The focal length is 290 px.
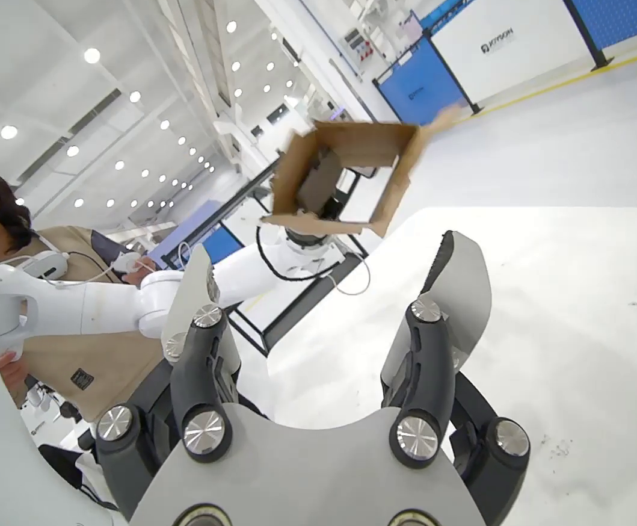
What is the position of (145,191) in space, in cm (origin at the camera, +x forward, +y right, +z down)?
(577.7, -356.0, -139.6)

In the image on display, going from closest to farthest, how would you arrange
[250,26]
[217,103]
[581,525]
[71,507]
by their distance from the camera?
[581,525] → [71,507] → [250,26] → [217,103]

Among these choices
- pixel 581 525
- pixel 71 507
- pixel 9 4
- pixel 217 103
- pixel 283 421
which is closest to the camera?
pixel 581 525

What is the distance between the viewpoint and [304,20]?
3.30 m

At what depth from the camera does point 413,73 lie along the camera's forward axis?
355.7 cm

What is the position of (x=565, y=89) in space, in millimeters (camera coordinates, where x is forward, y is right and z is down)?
(2234, 2092, -1454)

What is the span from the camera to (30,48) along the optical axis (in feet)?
8.96

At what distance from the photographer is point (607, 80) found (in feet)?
6.07

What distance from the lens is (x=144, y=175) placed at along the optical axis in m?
5.63

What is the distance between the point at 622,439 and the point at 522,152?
7.672ft

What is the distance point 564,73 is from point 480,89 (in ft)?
2.83

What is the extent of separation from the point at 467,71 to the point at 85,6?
4307mm

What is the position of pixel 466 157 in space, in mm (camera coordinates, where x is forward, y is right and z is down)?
(2630, 1362, -968)

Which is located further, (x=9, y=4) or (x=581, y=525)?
(x=9, y=4)

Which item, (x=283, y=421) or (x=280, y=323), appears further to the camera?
(x=280, y=323)

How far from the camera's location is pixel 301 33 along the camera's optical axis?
10.977ft

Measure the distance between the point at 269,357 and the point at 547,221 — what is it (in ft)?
2.27

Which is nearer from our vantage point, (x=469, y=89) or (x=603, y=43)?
(x=603, y=43)

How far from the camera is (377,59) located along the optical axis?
3.94 metres

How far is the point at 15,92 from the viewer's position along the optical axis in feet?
9.73

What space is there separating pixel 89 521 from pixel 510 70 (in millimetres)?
3911

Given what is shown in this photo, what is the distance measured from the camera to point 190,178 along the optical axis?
6.11 m

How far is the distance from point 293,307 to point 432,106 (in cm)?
349.7
